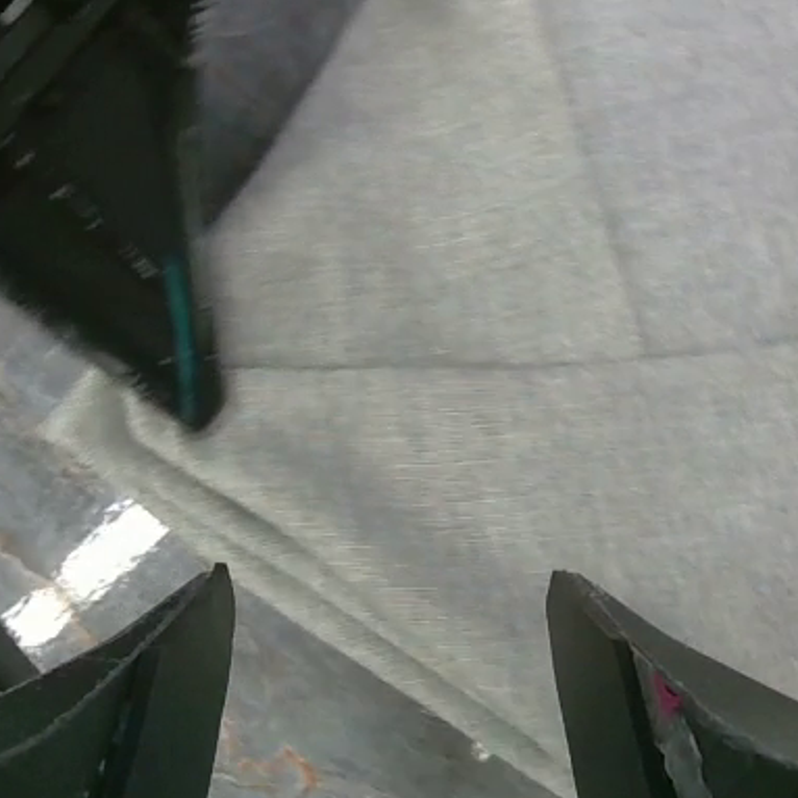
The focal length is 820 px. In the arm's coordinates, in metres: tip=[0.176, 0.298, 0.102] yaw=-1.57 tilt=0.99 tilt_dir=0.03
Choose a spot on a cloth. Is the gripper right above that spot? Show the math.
Cloth: pixel (651, 286)
Where the gripper would land: (406, 590)
Error right in the picture ≈ 0.072 m
Error up in the picture ≈ 0.088 m
Picture right, in the arm's axes = (cos(yaw), sin(yaw)) = (cos(-1.57), sin(-1.57)) = (0.001, -1.000)
Picture up, in the arm's axes = (-sin(yaw), cos(yaw)) = (1.000, 0.001)
Move = error right × picture right + error up × picture up = 0.072 × (0.001, -1.000) + 0.088 × (1.000, 0.001) = (0.088, -0.072) m
Target = tip + move = (0.176, 0.298) + (0.088, -0.072) = (0.264, 0.226) m
Distance to move = √(0.088² + (-0.072)²) = 0.114 m
Lined up (within 0.02 m)? 0.114 ≥ 0.02, so no
